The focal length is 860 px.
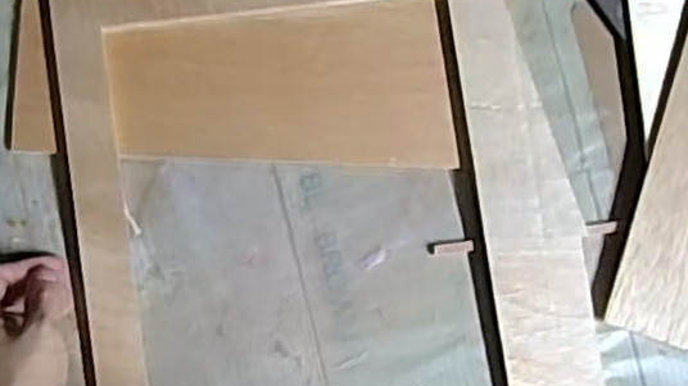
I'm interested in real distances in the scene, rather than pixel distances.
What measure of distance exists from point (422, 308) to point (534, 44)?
8.44 inches

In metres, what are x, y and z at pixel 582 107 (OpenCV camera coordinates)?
(0.179, -0.064, 0.641)

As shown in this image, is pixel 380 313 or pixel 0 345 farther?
pixel 380 313

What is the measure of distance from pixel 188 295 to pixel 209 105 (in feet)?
0.45

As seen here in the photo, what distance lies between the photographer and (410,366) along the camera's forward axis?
1.999 feet

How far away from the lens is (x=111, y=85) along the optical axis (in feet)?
2.00

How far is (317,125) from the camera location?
2.085ft

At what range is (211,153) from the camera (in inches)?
24.60

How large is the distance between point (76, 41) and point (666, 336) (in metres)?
0.47

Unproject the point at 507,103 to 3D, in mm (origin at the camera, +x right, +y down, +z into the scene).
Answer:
(118, -65, 618)

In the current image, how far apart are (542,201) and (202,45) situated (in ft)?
0.88

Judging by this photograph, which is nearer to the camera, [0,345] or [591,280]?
[0,345]

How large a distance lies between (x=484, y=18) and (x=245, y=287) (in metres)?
0.26

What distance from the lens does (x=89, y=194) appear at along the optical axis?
599 millimetres

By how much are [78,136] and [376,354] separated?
25.7 centimetres

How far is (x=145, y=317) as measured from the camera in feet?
1.96

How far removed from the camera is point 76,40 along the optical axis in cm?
60.8

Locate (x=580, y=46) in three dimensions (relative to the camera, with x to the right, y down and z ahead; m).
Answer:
(0.179, -0.110, 0.645)

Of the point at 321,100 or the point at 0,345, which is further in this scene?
the point at 321,100

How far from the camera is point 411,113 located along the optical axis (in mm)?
631

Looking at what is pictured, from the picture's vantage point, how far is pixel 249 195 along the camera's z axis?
0.62m
